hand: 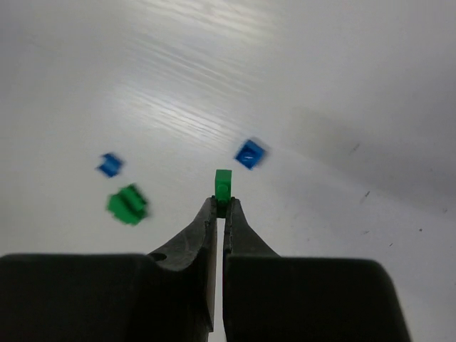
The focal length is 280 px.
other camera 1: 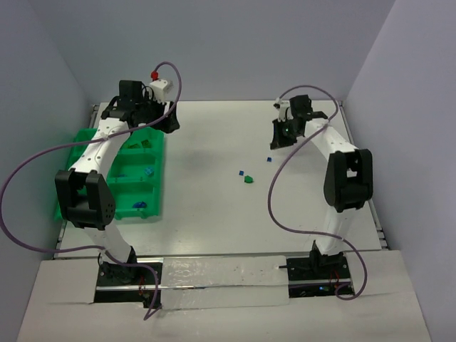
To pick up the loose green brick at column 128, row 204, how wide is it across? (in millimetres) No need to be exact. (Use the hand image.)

32 mm

